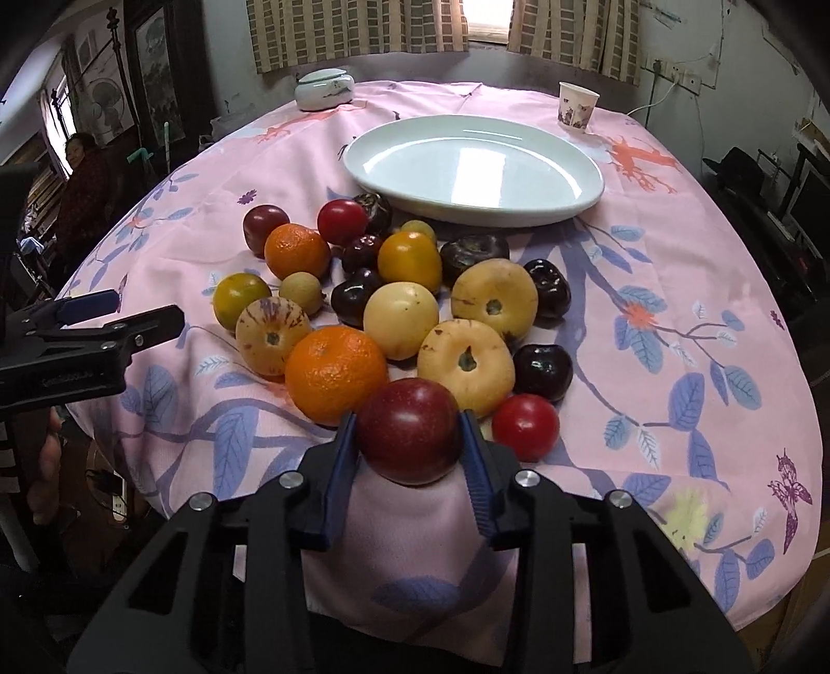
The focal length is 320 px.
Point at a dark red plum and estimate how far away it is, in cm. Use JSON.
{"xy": [410, 438], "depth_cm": 9.9}
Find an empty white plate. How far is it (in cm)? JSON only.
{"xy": [475, 169], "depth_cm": 29.2}
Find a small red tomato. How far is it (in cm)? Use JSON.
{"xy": [525, 426], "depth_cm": 11.9}
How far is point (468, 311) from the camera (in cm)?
15.7
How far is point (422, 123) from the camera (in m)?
0.333
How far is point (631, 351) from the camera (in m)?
0.160
